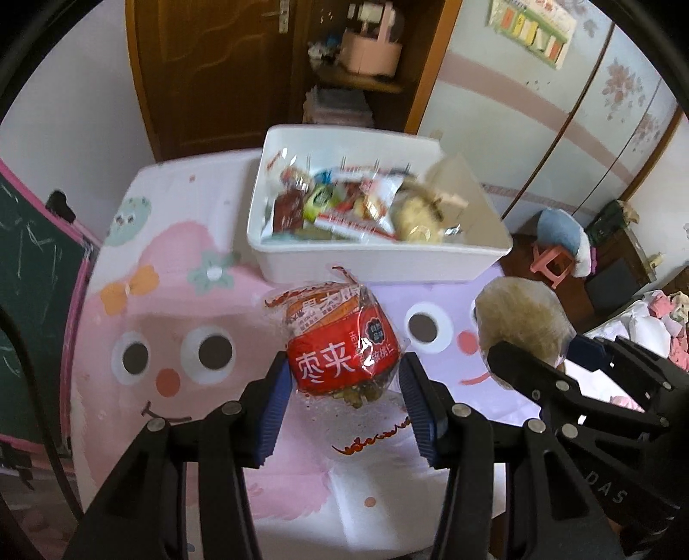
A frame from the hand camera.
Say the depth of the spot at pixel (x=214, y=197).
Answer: Relative to the camera, the spot at pixel (x=214, y=197) sits at a depth of 37.0 centimeters.
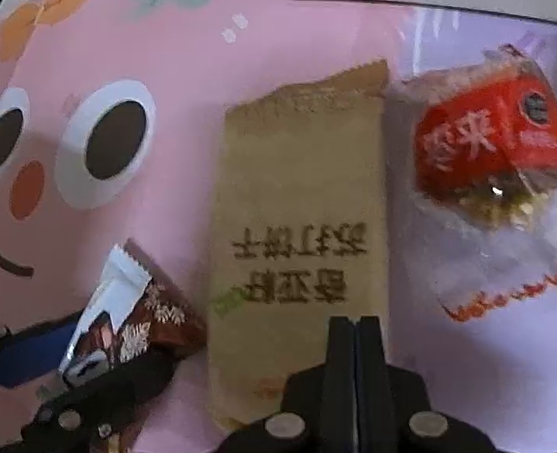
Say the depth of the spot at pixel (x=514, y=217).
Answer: Relative to the camera, the spot at pixel (x=514, y=217) sits at a depth of 11.7 centimeters.
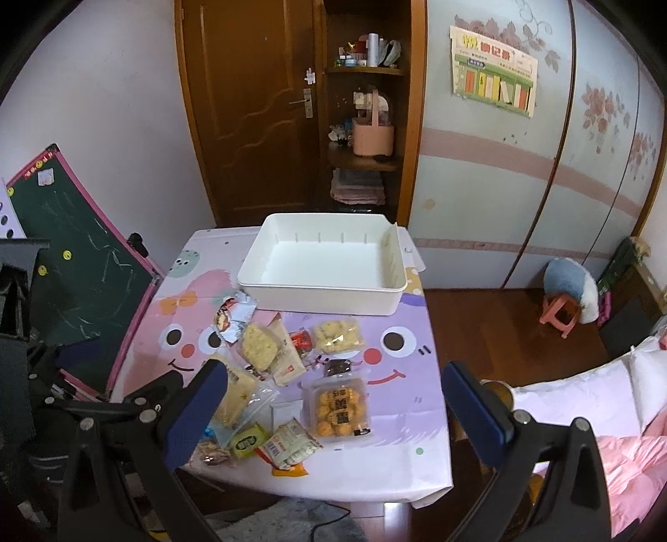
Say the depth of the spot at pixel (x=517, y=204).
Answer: Relative to the camera, the spot at pixel (x=517, y=204) sits at a depth of 96.0 centimeters.
